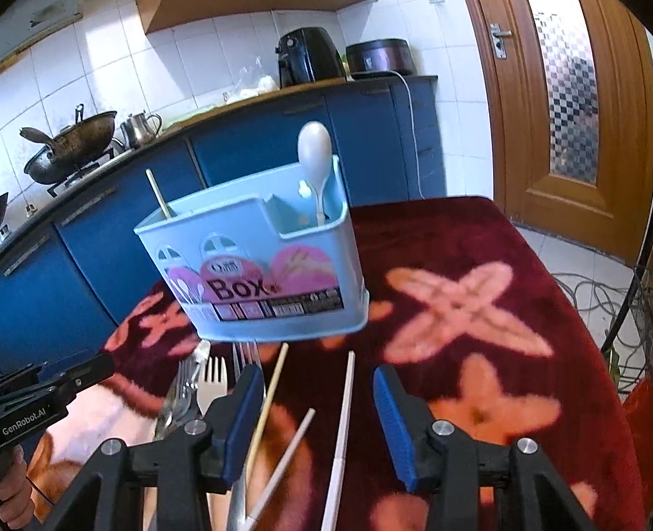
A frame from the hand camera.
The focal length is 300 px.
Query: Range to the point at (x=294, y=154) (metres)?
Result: 0.85 metres.
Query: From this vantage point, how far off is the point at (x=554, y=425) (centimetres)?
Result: 13 centimetres.
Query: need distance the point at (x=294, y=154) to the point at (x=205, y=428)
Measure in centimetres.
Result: 87 centimetres.
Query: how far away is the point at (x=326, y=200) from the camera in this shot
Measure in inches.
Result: 10 inches.
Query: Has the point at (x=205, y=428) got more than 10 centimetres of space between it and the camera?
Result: No.
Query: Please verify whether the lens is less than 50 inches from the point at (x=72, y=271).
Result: Yes.
